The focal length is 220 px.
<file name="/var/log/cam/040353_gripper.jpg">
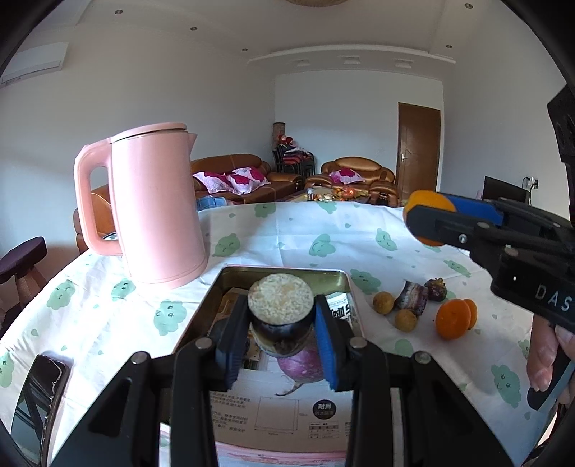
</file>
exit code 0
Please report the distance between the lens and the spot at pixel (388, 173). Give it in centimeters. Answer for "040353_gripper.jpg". 338.4cm.
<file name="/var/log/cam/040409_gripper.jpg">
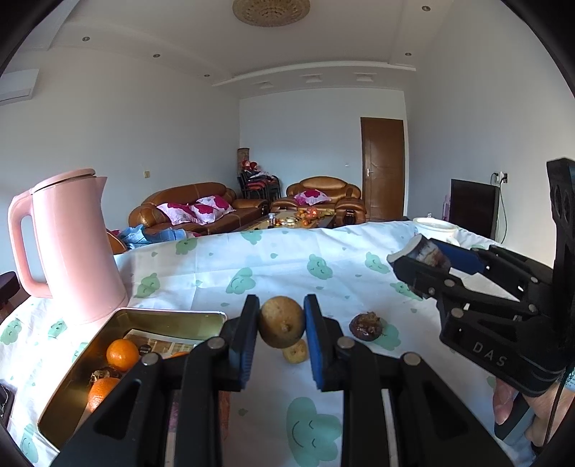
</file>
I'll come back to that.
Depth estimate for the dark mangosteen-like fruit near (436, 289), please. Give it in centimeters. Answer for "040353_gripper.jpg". 24.7cm.
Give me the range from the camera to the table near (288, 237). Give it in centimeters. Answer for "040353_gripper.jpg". 41.6cm.
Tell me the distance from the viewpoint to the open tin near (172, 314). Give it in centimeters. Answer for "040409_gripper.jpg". 21.4cm.
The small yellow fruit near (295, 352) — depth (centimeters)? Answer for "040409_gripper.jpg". 19.7cm.
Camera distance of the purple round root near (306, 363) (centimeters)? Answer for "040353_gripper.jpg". 14.7cm.
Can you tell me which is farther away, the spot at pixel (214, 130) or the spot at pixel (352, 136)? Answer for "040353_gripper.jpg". The spot at pixel (352, 136).
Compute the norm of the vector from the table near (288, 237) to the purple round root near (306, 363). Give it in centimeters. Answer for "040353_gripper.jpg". 28.8cm.
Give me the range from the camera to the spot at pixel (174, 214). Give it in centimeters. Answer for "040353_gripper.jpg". 27.1cm.
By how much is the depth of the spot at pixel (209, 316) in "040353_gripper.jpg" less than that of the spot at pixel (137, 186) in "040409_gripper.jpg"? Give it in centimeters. 205.5cm.
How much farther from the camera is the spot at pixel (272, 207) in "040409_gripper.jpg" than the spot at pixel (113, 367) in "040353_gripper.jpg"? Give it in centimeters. 341.3cm.
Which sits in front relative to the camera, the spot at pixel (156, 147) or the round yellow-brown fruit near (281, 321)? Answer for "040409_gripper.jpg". The round yellow-brown fruit near (281, 321).
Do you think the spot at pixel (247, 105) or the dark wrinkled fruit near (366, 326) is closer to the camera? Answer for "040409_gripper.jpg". The dark wrinkled fruit near (366, 326).
